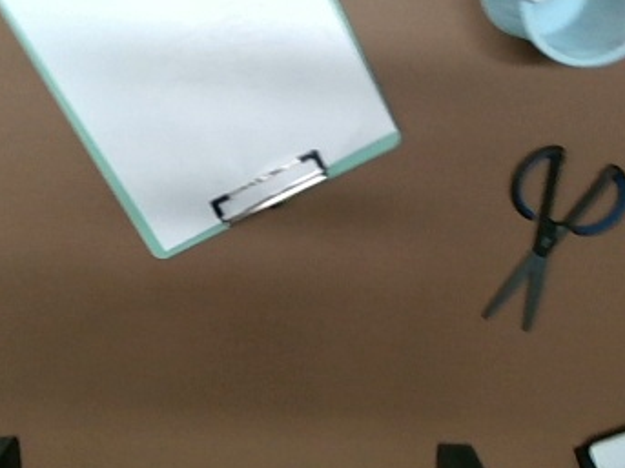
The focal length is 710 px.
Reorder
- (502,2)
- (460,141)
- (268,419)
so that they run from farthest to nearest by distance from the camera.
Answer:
1. (268,419)
2. (460,141)
3. (502,2)

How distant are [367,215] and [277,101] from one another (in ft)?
0.393

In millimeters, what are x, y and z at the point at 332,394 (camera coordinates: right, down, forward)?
(18, 143, 642)

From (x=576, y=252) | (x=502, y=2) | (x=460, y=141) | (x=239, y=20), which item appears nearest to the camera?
(x=502, y=2)

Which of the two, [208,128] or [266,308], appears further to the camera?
[266,308]

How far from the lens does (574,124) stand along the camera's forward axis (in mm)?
561

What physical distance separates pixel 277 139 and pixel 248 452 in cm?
29.9

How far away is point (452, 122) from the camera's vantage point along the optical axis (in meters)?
0.555

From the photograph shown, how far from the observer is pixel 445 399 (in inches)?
25.56

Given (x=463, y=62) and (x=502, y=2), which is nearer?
(x=502, y=2)

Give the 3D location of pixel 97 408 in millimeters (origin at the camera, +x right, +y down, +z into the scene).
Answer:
(-194, 157, 634)

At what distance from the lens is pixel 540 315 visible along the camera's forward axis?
0.623 metres

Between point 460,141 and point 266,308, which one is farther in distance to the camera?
point 266,308

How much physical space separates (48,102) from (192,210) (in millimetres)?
139

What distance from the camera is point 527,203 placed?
1.910 ft

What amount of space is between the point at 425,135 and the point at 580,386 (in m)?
0.281

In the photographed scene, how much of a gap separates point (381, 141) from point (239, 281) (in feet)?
0.546

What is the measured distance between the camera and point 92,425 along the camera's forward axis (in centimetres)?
64.0

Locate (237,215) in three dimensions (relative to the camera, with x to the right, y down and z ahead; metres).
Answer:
(-0.060, -0.015, 0.566)

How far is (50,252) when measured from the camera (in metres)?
0.576

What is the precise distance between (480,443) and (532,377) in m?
0.081

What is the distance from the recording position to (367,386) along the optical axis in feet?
2.101

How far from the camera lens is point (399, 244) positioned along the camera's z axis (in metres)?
0.591
